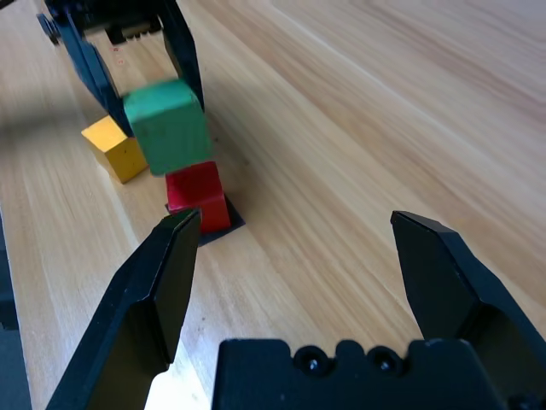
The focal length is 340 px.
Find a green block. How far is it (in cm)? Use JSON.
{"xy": [165, 117], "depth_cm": 19.1}
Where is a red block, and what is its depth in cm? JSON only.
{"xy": [194, 187], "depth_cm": 24.5}
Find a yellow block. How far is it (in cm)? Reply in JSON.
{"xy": [118, 153], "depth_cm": 28.4}
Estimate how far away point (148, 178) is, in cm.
30.7
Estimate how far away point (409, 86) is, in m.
0.377
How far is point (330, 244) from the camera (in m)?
0.261
